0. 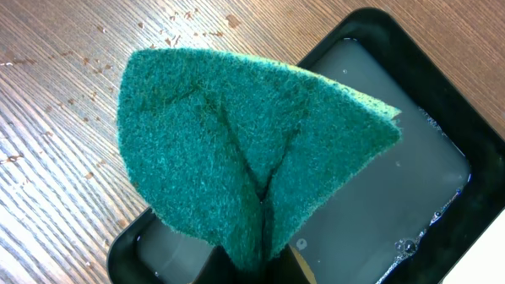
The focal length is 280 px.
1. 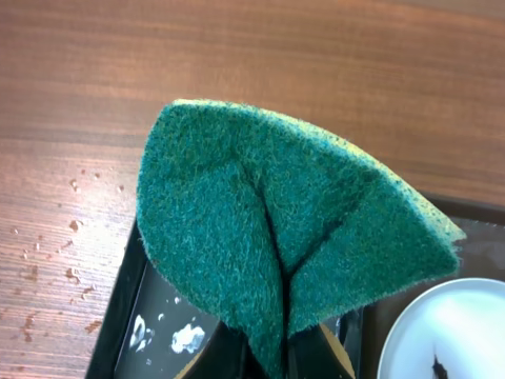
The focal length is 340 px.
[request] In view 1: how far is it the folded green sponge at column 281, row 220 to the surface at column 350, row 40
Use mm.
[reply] Approximately 380 millimetres
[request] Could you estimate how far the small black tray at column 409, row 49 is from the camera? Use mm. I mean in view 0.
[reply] Approximately 204 millimetres
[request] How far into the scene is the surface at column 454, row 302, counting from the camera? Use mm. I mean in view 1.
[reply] Approximately 281 millimetres
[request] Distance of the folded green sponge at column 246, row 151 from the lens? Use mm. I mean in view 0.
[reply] Approximately 78 millimetres
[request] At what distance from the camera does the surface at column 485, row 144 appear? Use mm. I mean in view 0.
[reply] Approximately 215 millimetres
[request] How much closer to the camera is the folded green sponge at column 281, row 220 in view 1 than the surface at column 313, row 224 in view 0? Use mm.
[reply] 150 millimetres
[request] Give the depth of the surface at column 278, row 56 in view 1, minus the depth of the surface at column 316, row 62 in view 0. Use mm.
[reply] 156 millimetres
